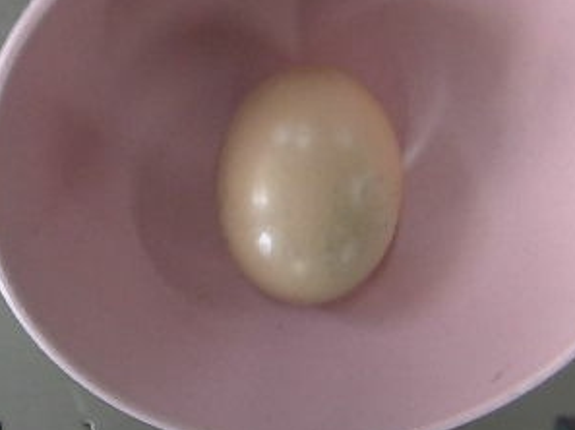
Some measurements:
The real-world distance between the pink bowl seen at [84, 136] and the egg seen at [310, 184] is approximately 2.0 in.
